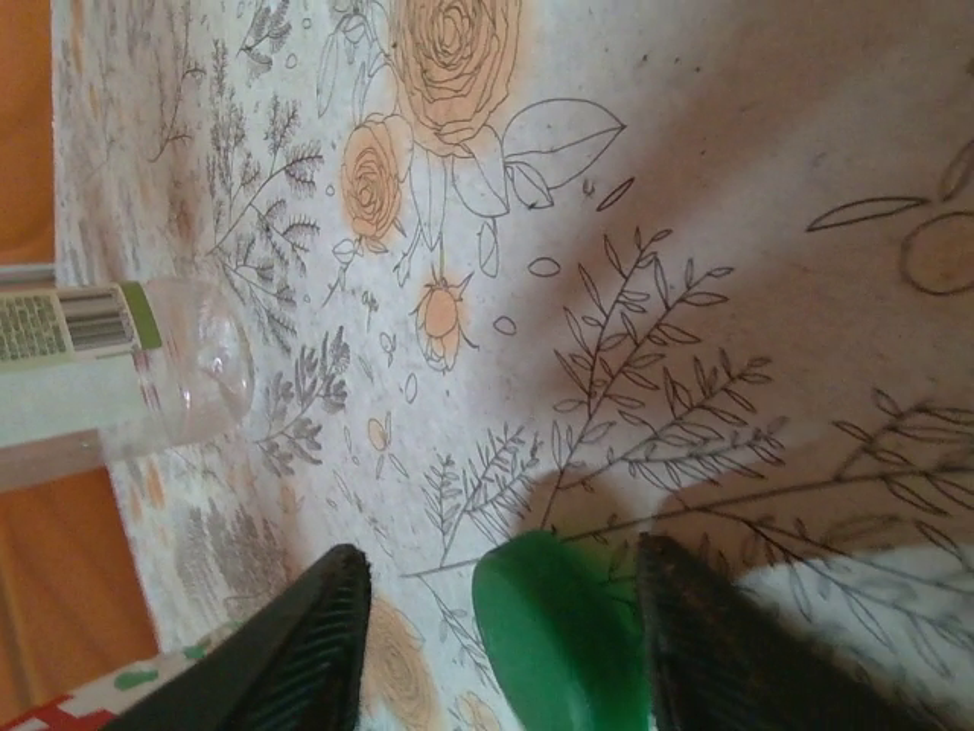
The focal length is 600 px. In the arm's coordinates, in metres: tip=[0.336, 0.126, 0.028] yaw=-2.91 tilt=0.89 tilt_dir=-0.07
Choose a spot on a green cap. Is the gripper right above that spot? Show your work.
Green cap: at (566, 661)
Spot straight below the gripper: (552, 544)
Gap right in the image ≈ 0.010 m
Gap up in the image ≈ -0.014 m
Image right, in the arm's axes = (cos(yaw), sin(yaw)) = (cos(-2.91), sin(-2.91)) = (-0.973, -0.230)
Image up, in the arm's axes = (-sin(yaw), cos(yaw)) = (0.230, -0.973)
Move = gap right × image right + gap up × image up = 0.010 × (-0.973, -0.230) + (-0.014) × (0.230, -0.973) = (-0.013, 0.011) m
New position = tip + move = (0.336, 0.126) + (-0.013, 0.011) = (0.323, 0.137) m
Distance to move = √((-0.013)² + 0.011²) = 0.017 m
Lined up (within 0.02 m)? 0.017 < 0.02, so yes
